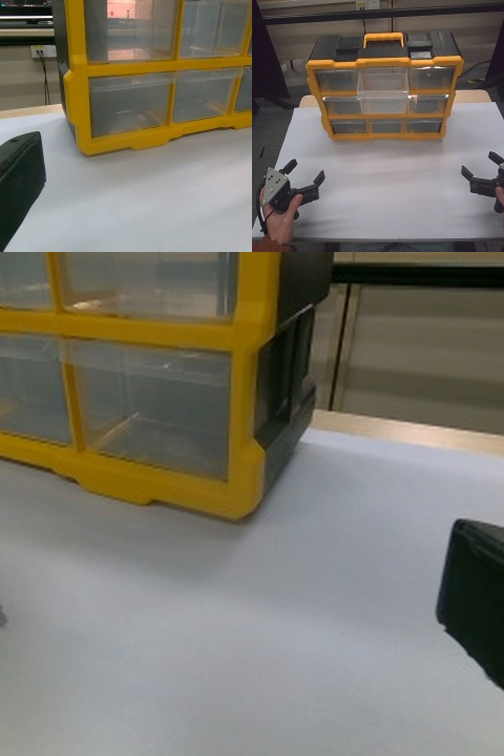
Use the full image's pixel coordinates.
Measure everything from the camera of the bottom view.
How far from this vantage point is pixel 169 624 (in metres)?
0.21

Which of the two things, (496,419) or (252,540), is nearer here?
(252,540)

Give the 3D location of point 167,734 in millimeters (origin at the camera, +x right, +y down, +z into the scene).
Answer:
(-32, 87, 169)

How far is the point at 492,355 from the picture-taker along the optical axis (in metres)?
1.42

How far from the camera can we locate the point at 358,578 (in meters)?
0.25

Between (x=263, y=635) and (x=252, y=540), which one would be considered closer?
(x=263, y=635)

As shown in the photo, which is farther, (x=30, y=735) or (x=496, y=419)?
(x=496, y=419)

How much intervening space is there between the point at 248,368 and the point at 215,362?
18 millimetres

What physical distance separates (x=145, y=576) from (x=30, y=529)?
8.9 cm

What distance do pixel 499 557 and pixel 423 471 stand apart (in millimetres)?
288

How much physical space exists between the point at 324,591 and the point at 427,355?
141.2 centimetres

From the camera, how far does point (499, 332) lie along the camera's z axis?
1393 mm

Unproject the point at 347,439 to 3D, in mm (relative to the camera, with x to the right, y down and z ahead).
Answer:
(77, -53, 399)

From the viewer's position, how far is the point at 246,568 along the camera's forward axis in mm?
253

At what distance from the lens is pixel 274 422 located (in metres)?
0.29

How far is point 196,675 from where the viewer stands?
0.19 metres

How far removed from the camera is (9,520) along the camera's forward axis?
0.908 feet
